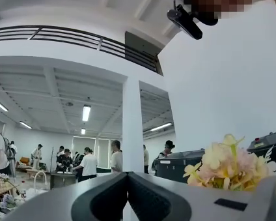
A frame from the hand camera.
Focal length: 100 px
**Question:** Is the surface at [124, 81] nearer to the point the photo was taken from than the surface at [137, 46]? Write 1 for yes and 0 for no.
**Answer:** 1

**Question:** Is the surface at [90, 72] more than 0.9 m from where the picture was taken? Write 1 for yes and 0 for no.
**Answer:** 1

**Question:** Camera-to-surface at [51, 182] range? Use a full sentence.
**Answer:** The surface at [51, 182] sits 1.76 m from the camera.

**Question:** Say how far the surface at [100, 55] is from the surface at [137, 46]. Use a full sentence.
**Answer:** distance from the surface at [100, 55] to the surface at [137, 46] is roughly 3.89 m

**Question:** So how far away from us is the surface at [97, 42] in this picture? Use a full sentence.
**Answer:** From where the picture was taken, the surface at [97, 42] is about 2.01 m away.

